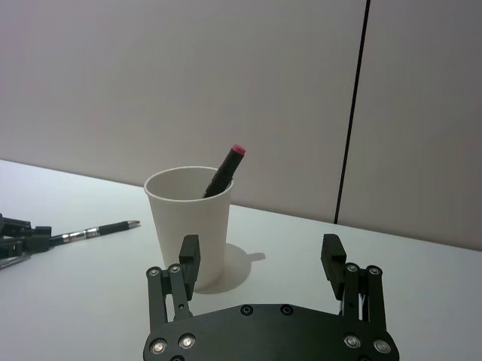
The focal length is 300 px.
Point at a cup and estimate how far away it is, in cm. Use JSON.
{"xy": [183, 213], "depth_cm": 25.9}
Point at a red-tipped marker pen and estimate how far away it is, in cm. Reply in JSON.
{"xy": [221, 180], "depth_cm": 29.4}
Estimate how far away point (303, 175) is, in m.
0.44
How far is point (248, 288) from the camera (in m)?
0.32
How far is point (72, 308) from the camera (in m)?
0.29
